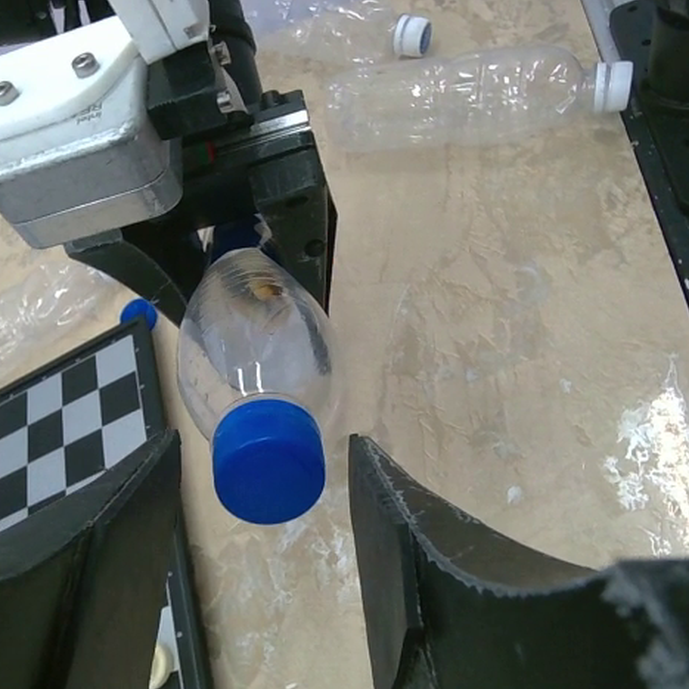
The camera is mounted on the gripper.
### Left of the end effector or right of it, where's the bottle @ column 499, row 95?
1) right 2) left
1

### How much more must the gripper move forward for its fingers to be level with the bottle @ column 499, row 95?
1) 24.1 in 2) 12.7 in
2

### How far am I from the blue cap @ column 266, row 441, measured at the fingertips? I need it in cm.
0.8 cm

